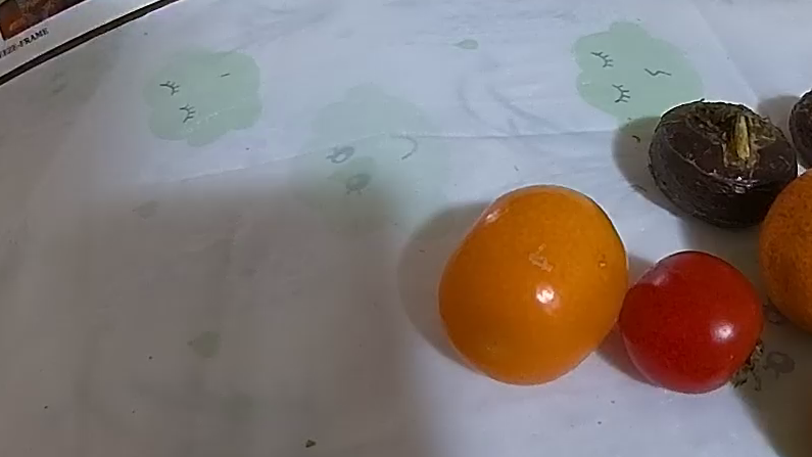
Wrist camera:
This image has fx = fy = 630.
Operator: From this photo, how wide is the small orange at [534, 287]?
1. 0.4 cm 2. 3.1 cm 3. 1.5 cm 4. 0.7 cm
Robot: 2
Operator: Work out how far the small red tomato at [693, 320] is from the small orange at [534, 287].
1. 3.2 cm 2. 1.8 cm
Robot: 1
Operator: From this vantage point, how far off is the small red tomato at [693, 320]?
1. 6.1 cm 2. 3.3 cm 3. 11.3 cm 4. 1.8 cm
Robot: 3
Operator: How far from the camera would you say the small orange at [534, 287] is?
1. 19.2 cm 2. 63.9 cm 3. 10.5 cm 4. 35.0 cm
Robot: 3
